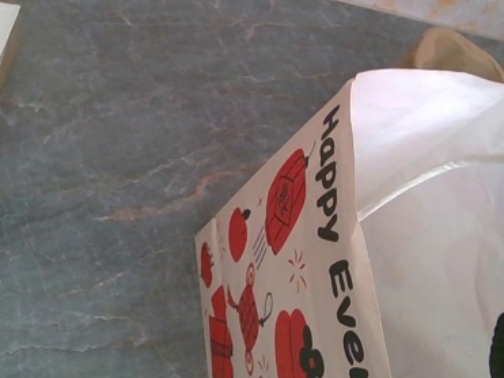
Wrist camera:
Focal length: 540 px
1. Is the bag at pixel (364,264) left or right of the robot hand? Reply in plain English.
To grasp the bag at pixel (364,264), the jaws have to slide right.
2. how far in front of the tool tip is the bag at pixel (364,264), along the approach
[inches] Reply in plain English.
For the fingertips to be even with the bag at pixel (364,264), the arm must advance 3.9 in.
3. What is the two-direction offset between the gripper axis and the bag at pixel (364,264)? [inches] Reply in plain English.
In the tool frame, pointing the fingers straight at the bag at pixel (364,264) calls for a shift of 2.0 in right and 2.7 in down.
